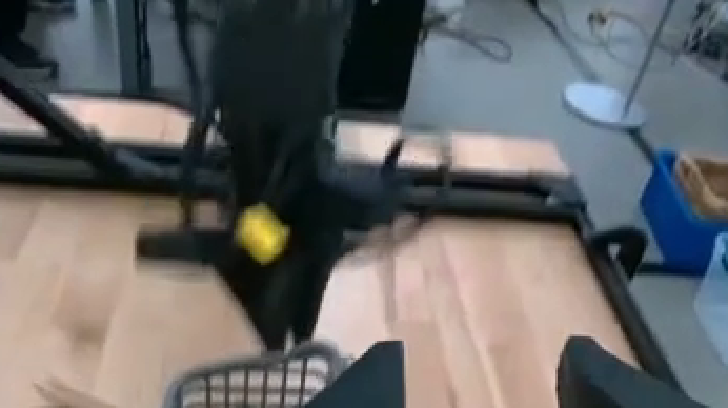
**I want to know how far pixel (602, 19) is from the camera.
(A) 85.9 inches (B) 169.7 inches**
(B) 169.7 inches

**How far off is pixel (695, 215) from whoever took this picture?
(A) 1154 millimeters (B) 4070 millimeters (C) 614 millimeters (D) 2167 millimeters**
(D) 2167 millimeters

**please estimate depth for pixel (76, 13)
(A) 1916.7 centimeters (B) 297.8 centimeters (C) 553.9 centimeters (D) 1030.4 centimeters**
(B) 297.8 centimeters

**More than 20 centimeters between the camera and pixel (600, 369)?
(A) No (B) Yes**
(A) No

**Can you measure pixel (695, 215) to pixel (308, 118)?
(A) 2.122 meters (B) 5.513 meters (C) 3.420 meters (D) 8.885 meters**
(A) 2.122 meters

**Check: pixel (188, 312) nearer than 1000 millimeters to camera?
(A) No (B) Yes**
(B) Yes

